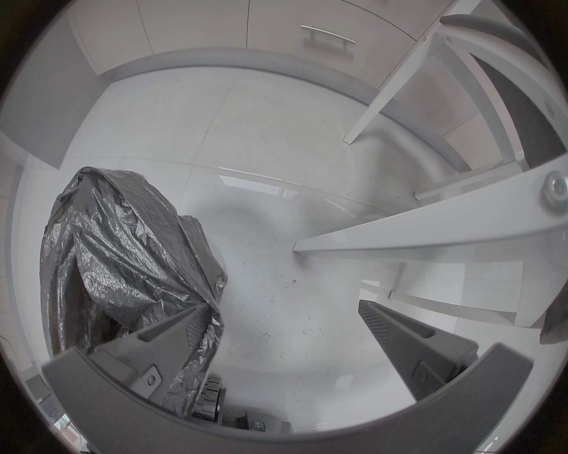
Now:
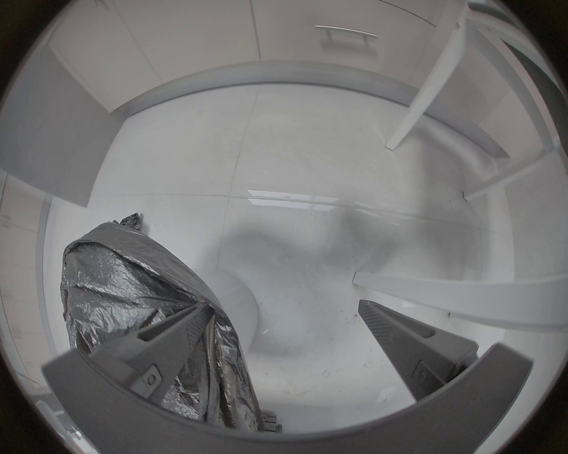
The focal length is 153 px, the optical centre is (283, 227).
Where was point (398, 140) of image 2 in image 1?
[356, 136]
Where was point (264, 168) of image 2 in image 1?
[229, 144]
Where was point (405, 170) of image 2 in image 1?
[358, 164]
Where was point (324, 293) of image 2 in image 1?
[267, 258]
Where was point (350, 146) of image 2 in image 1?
[310, 135]
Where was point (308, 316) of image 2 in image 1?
[252, 278]
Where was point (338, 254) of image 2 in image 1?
[282, 226]
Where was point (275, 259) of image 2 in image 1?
[226, 224]
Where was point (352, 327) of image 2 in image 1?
[292, 293]
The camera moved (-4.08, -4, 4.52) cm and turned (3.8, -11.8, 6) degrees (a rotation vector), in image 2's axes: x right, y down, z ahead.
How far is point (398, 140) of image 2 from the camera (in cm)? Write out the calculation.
Same point in image 1: (356, 136)
Lens distortion: too large to triangulate
Estimated depth ≈ 31.2 cm
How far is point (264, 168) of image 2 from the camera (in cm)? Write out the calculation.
Same point in image 1: (229, 144)
Lens distortion: too large to triangulate
Estimated depth ≈ 35.2 cm
